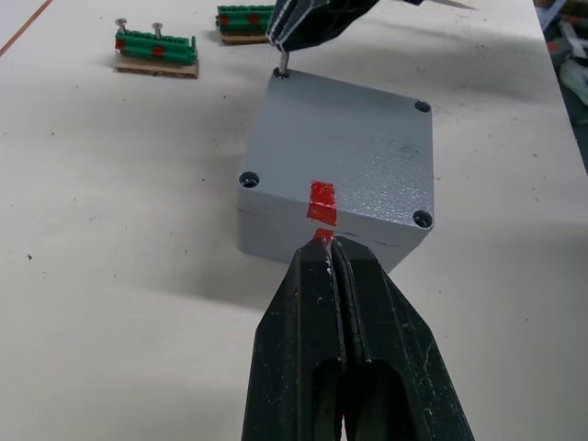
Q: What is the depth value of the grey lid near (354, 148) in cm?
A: In camera coordinates, the grey lid near (354, 148) has a depth of 15 cm.
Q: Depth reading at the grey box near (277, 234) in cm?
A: The z-distance from the camera to the grey box near (277, 234) is 15 cm.
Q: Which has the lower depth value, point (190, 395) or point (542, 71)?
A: Between point (190, 395) and point (542, 71), the one closer to the camera is point (190, 395).
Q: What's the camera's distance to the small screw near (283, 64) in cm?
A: The z-distance from the camera to the small screw near (283, 64) is 16 cm.
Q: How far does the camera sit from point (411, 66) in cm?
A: The camera sees point (411, 66) at a depth of 27 cm.
